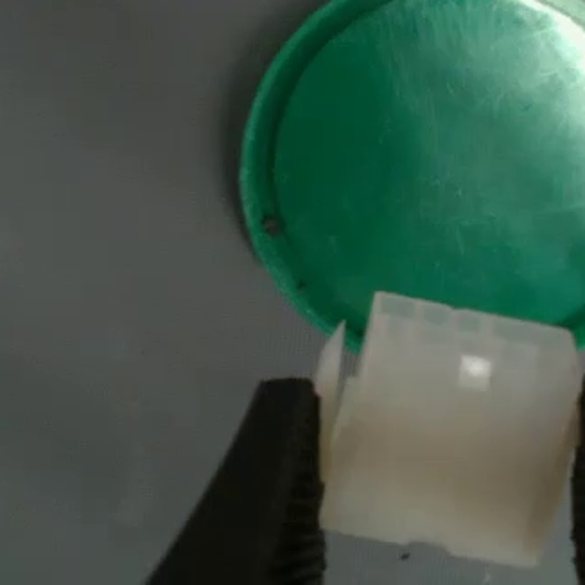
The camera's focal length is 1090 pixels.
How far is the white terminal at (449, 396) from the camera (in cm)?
12.1
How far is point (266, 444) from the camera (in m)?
0.106
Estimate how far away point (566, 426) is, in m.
0.117
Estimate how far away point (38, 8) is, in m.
0.206
